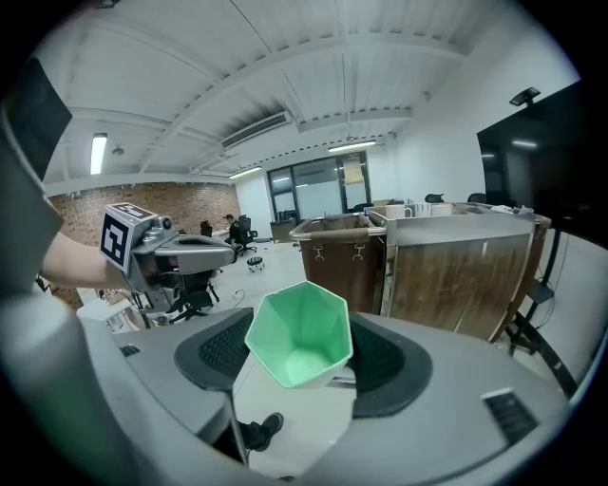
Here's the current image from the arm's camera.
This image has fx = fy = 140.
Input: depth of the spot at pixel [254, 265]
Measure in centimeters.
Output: Approximately 298 centimeters
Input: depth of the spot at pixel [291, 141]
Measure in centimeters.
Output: Approximately 343 centimeters
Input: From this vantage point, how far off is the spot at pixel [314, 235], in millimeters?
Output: Approximately 434 millimeters
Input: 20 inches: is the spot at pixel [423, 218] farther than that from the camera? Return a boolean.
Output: False
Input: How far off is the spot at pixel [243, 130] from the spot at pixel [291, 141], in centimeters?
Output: Approximately 169 centimeters
